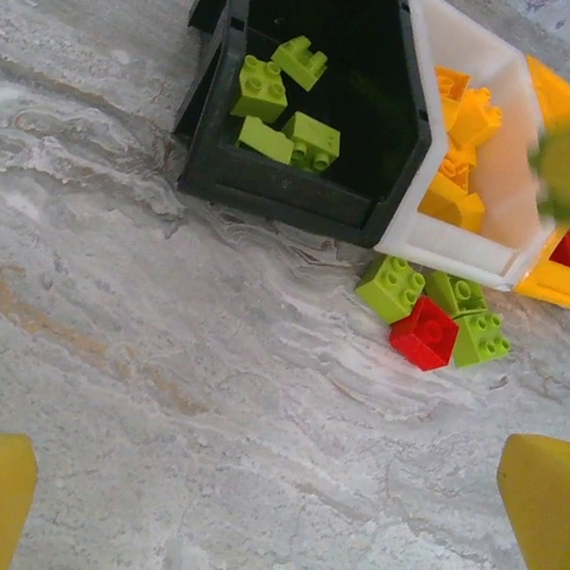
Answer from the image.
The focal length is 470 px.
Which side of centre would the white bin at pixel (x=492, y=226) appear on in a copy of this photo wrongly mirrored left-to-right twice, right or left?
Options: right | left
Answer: right
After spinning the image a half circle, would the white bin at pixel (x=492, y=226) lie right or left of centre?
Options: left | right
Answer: left
